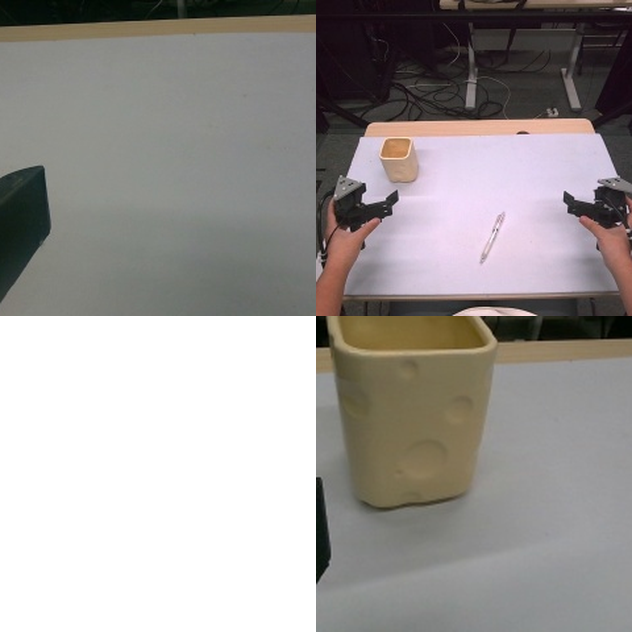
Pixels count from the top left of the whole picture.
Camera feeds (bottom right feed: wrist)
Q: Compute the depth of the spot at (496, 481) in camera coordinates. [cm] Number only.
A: 27.4
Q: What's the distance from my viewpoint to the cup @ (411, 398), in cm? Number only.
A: 17.9
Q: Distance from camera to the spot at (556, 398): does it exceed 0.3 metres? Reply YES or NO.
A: YES
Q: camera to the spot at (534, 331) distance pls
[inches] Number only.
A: 67.7
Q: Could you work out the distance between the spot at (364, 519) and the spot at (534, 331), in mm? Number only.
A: 1681
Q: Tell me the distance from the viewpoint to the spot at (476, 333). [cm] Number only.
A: 20.7
